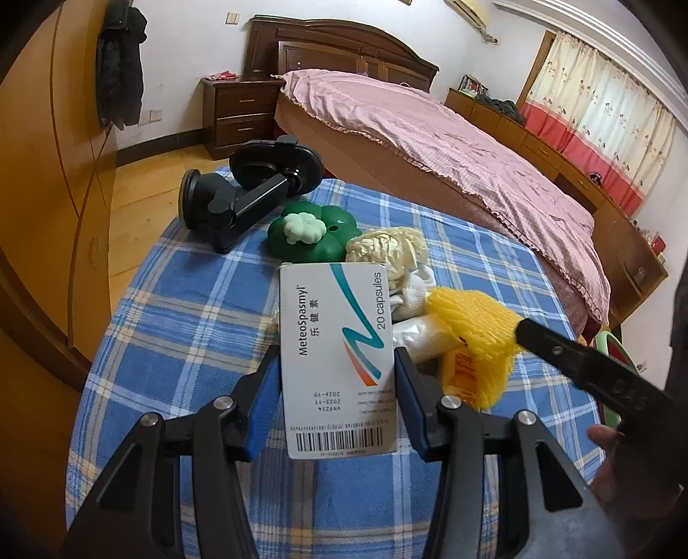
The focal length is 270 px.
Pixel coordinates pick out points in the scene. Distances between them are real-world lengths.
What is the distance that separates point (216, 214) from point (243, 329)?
9.4 centimetres

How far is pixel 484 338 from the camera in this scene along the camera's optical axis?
152mm

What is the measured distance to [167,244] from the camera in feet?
0.719

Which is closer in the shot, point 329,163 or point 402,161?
point 402,161

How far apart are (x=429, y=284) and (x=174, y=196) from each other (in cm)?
134.6

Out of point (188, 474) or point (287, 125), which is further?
point (287, 125)

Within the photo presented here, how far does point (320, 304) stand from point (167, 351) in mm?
133

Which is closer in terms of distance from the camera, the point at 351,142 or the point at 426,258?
the point at 426,258

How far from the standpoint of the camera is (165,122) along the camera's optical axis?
1202 mm

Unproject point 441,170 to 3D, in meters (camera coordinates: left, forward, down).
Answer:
(-0.353, 0.819, -0.398)

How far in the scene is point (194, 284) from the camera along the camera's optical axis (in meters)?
0.201

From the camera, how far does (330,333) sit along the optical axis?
0.109m

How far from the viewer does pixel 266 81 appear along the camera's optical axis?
116.1cm

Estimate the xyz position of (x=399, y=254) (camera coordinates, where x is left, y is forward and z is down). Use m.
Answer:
(-0.045, 0.198, -0.023)

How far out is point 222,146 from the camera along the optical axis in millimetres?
1335

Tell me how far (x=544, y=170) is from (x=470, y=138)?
1590 millimetres

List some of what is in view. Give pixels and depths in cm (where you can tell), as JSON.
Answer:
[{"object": "black phone mount", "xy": [259, 204], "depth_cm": 23.0}, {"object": "net", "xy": [473, 331]}, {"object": "blue plaid table", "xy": [172, 327], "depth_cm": 17.1}, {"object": "pink cover", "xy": [430, 129]}, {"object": "white medicine box", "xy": [337, 361], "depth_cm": 10.6}, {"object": "green toy", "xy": [311, 234], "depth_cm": 21.6}]

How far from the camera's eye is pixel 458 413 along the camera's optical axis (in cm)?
7.1
